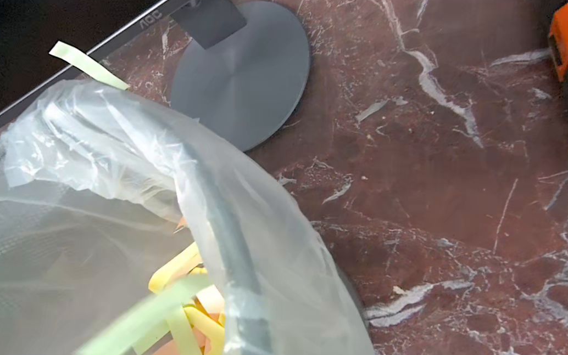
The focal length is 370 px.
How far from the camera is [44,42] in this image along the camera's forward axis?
28.7 cm

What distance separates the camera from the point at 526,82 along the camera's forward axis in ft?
1.17

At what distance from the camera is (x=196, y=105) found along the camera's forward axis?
47.2 centimetres

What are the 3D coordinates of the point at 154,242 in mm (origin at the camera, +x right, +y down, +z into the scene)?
(-116, 54, 314)

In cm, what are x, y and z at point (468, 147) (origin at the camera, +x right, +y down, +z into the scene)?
(15.8, -2.6, 35.9)

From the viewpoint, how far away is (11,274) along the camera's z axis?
223mm

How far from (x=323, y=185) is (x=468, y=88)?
0.15 m

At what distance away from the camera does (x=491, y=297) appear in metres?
0.33

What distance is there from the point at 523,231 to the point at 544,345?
7.8 centimetres

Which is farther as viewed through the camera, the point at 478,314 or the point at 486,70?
the point at 486,70

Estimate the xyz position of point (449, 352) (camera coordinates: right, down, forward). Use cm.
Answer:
(12.7, 13.0, 32.6)

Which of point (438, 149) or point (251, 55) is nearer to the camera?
point (438, 149)

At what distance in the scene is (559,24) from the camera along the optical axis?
0.996 ft

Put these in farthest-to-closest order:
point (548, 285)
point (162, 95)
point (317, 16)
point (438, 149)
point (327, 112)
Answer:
point (162, 95) → point (317, 16) → point (327, 112) → point (438, 149) → point (548, 285)

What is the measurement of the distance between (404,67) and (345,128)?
80mm

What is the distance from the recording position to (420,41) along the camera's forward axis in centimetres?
39.9

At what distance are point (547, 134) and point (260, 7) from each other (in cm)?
32.2

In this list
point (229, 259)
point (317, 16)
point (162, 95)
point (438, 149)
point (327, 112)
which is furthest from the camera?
point (162, 95)

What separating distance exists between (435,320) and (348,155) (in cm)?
15.7

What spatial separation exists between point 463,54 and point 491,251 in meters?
0.17

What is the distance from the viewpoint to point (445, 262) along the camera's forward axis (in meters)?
0.34

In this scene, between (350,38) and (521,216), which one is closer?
(521,216)

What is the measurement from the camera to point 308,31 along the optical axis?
1.481 feet
